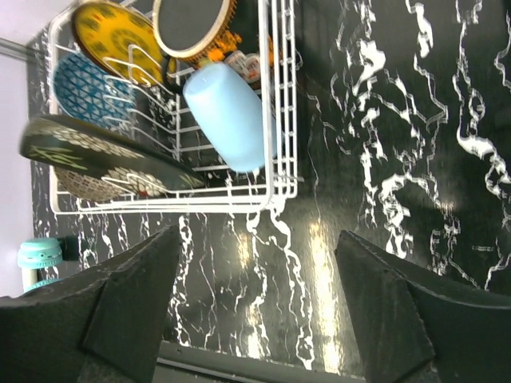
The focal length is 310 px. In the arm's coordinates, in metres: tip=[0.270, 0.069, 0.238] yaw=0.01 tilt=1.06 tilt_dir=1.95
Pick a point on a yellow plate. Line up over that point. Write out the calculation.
Yellow plate: at (105, 27)
Going straight down, the gripper lands at: (371, 224)
Error right in the picture ~ -0.319 m
Error up in the picture ~ 0.276 m
Picture right, in the arm's axes = (cos(yaw), sin(yaw)) = (cos(0.01), sin(0.01)) = (1.000, 0.010)
Picture up, in the arm's axes = (-sin(yaw), cos(yaw)) = (-0.010, 1.000)
Move = error right * picture right + error up * picture up = -0.319 * (1.000, 0.010) + 0.276 * (-0.010, 1.000) = (-0.322, 0.273) m
New position = tip + move = (0.270, 0.069) + (-0.322, 0.273) = (-0.052, 0.342) m
Length of the move = sqrt((-0.322)**2 + 0.273**2) = 0.422 m
Lined up before the move (within 0.02 m)? 0.422 >= 0.02, so no
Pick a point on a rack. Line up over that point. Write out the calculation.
Rack: at (251, 191)
Going straight down, the gripper lands at: (371, 224)
Error right in the picture ~ -0.155 m
Error up in the picture ~ 0.044 m
Picture right, in the arm's axes = (cos(yaw), sin(yaw)) = (cos(0.01), sin(0.01)) = (1.000, 0.010)
Picture up, in the arm's axes = (-sin(yaw), cos(yaw)) = (-0.010, 1.000)
Move = error right * picture right + error up * picture up = -0.155 * (1.000, 0.010) + 0.044 * (-0.010, 1.000) = (-0.155, 0.042) m
New position = tip + move = (0.270, 0.069) + (-0.155, 0.042) = (0.115, 0.111) m
Length of the move = sqrt((-0.155)**2 + 0.042**2) = 0.161 m
Lined up before the move (within 0.02 m)? 0.161 >= 0.02, so no
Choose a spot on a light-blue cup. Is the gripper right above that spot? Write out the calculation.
Light-blue cup: at (226, 108)
Going straight down, the gripper lands at: (371, 224)
Error right in the picture ~ -0.104 m
Error up in the picture ~ 0.115 m
Picture right, in the arm's axes = (cos(yaw), sin(yaw)) = (cos(0.01), sin(0.01)) = (1.000, 0.010)
Picture up, in the arm's axes = (-sin(yaw), cos(yaw)) = (-0.010, 1.000)
Move = error right * picture right + error up * picture up = -0.104 * (1.000, 0.010) + 0.115 * (-0.010, 1.000) = (-0.105, 0.114) m
New position = tip + move = (0.270, 0.069) + (-0.105, 0.114) = (0.165, 0.183) m
Length of the move = sqrt((-0.105)**2 + 0.114**2) = 0.155 m
Lined up (within 0.02 m)? 0.155 >= 0.02, so no
